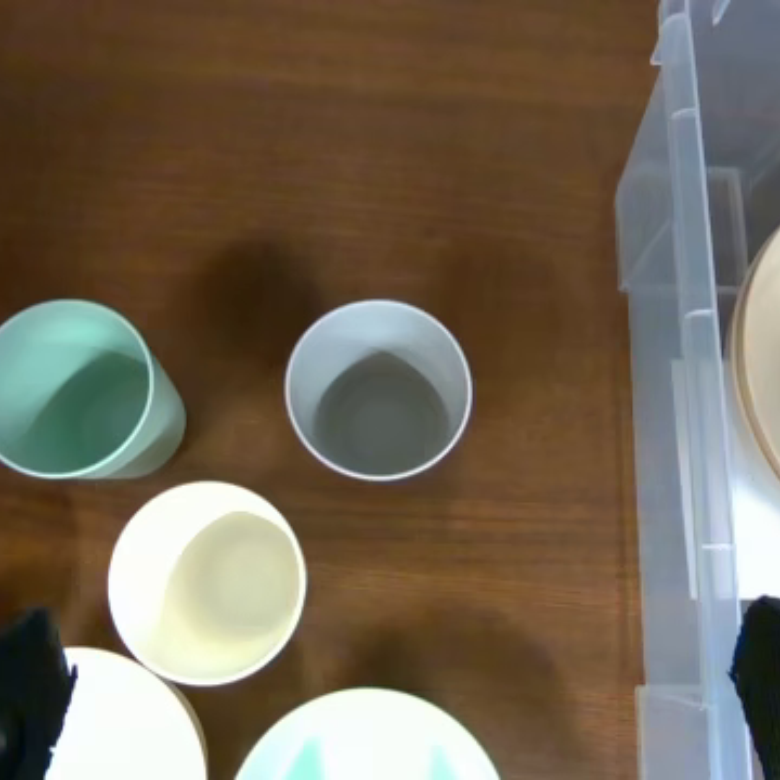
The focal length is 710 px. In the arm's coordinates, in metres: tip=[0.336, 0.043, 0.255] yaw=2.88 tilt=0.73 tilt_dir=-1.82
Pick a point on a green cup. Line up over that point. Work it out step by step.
Green cup: at (76, 410)
Going straight down, the gripper lands at: (410, 602)
Gap right in the picture: about -0.173 m
Gap up in the picture: about 0.093 m
Picture right, in the arm's axes = (cos(yaw), sin(yaw)) = (cos(2.88), sin(2.88)) = (-0.966, 0.259)
Picture up, in the arm's axes = (-sin(yaw), cos(yaw)) = (-0.259, -0.966)
Move = gap right * picture right + gap up * picture up = -0.173 * (-0.966, 0.259) + 0.093 * (-0.259, -0.966) = (0.143, -0.135) m
New position = tip + move = (0.336, 0.043) + (0.143, -0.135) = (0.479, -0.092) m
Distance to move = sqrt(0.143^2 + (-0.135)^2) = 0.197 m
Lined up before the move (within 0.02 m)? 0.197 >= 0.02, so no
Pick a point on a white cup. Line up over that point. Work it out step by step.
White cup: at (380, 391)
Going straight down, the gripper lands at: (410, 602)
Gap right in the picture: about -0.018 m
Gap up in the picture: about 0.108 m
Picture right, in the arm's axes = (cos(yaw), sin(yaw)) = (cos(2.88), sin(2.88)) = (-0.966, 0.259)
Picture up, in the arm's axes = (-sin(yaw), cos(yaw)) = (-0.259, -0.966)
Move = gap right * picture right + gap up * picture up = -0.018 * (-0.966, 0.259) + 0.108 * (-0.259, -0.966) = (-0.011, -0.109) m
New position = tip + move = (0.336, 0.043) + (-0.011, -0.109) = (0.325, -0.066) m
Distance to move = sqrt((-0.011)^2 + (-0.109)^2) = 0.110 m
Lined up before the move (within 0.02 m)? 0.110 >= 0.02, so no
